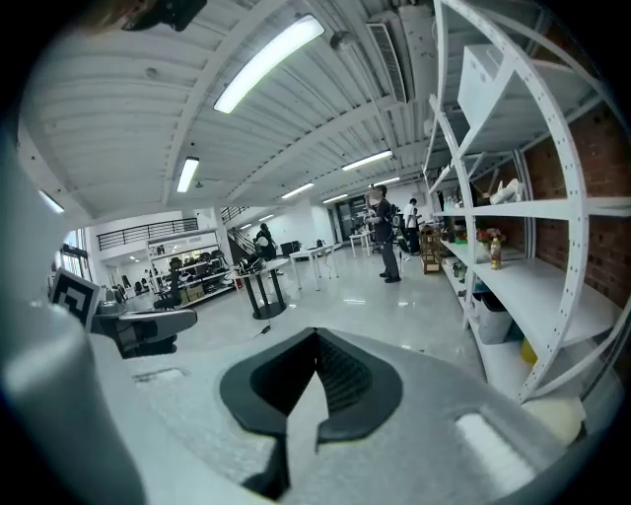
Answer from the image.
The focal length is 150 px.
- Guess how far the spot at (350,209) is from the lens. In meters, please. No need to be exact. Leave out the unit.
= 4.7
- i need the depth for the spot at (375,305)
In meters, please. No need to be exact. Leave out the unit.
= 1.8
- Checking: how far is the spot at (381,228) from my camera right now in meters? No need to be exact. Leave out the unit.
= 2.2
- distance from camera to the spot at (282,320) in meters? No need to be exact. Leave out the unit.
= 1.9
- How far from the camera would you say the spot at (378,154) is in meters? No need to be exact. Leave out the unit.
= 2.8
